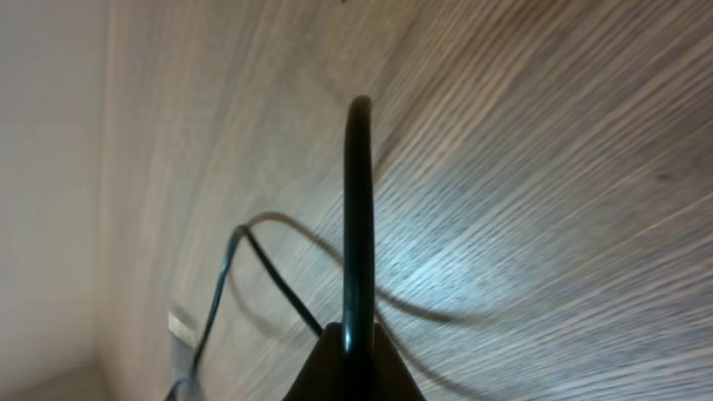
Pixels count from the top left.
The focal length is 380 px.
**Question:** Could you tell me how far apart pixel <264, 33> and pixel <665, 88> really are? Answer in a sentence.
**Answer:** I get 19.8 cm.

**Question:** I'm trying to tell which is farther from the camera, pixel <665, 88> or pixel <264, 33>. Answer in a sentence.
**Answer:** Pixel <264, 33> sits farther back.

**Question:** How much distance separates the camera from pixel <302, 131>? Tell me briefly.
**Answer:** Maybe 22.1 cm.

